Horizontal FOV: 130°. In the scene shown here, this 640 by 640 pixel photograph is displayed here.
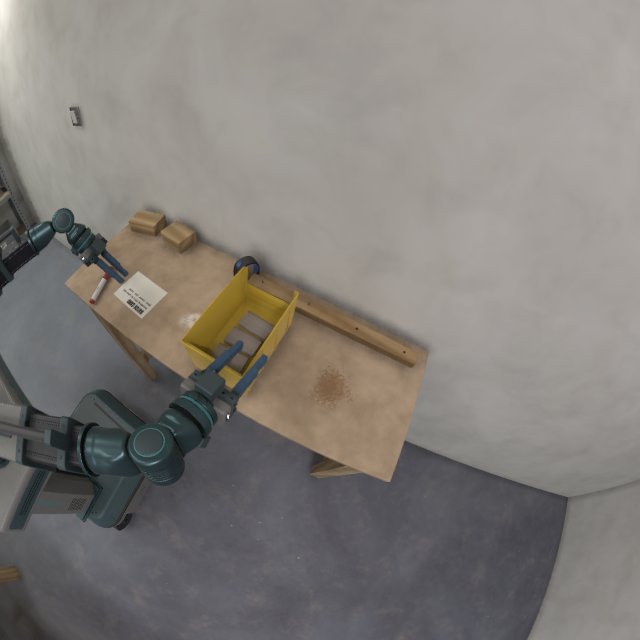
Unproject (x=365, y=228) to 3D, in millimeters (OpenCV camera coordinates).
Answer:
(96, -194, 572)

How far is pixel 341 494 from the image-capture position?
1191 mm

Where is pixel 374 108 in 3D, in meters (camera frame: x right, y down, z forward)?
(0.091, -0.352, 0.373)

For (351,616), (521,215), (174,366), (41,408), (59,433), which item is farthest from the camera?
(41,408)

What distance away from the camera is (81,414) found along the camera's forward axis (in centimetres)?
89.3

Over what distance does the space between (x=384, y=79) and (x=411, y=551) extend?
1.767 m

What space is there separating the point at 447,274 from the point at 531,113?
1.232 ft

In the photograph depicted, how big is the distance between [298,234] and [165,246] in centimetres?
46.4

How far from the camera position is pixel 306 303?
74.0 cm

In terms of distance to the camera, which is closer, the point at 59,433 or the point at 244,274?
the point at 59,433

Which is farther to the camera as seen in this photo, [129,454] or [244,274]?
[244,274]

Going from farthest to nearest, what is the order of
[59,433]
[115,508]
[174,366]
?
[115,508]
[174,366]
[59,433]

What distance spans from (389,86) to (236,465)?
145.3 cm

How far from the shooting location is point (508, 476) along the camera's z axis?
1289mm

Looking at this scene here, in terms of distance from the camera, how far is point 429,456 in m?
1.363

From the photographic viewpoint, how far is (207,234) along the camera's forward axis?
803mm

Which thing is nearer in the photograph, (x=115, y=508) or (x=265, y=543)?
(x=115, y=508)

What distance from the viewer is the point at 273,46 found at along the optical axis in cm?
32.8

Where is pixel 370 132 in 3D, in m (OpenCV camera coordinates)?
(0.088, -0.325, 0.410)

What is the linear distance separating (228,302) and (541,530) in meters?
2.338

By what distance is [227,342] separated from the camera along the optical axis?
2.144ft

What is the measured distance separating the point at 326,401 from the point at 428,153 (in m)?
0.551

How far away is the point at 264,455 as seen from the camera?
4.055ft
